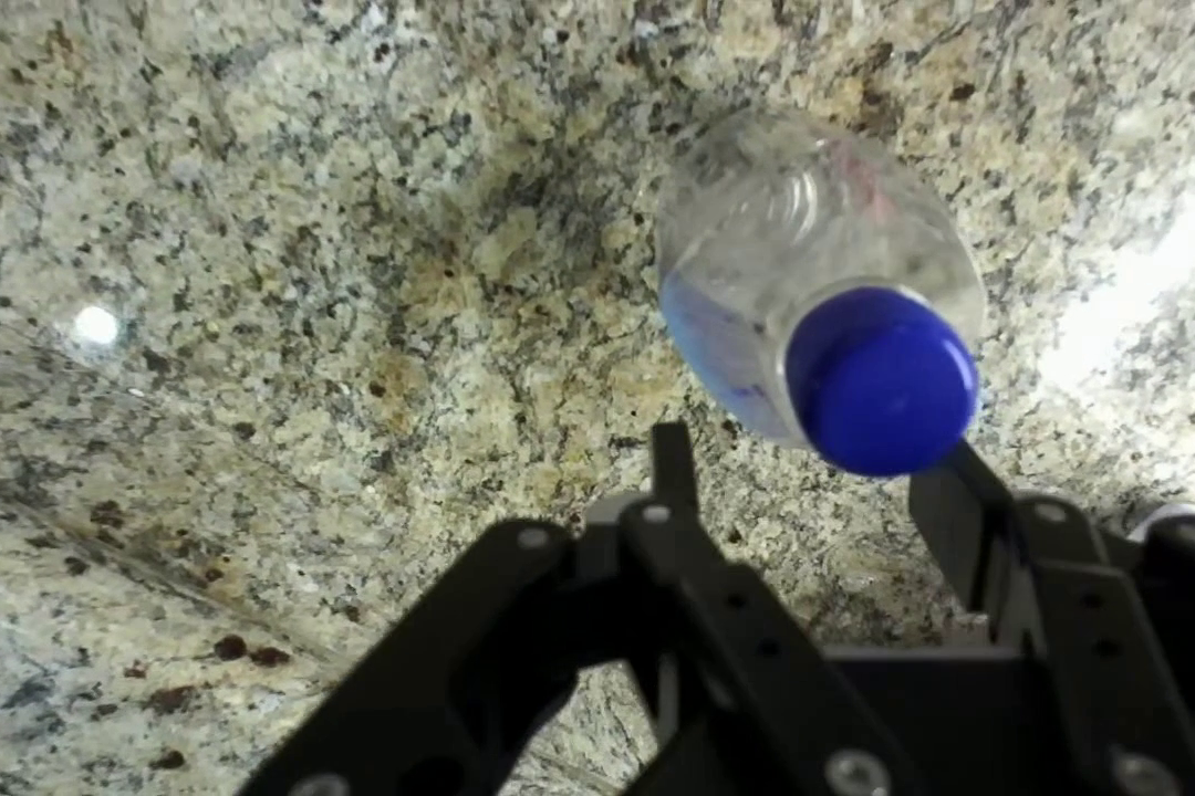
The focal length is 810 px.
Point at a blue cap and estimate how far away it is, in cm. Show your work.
Position in the image: (890, 383)
Edge pixels: (846, 292), (917, 470)
Size in the image = √((917 - 846)² + (470 - 292)²) = 192 px
Physical size ≈ 3.3 cm
Distance = focal length × physical size / size in the image = 810 × 3.3 / 192 = 13.9 cm
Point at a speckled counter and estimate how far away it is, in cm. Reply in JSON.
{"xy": [338, 276], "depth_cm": 30.5}
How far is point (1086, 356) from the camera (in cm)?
32.4
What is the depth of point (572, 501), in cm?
34.6
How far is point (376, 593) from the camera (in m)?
0.314
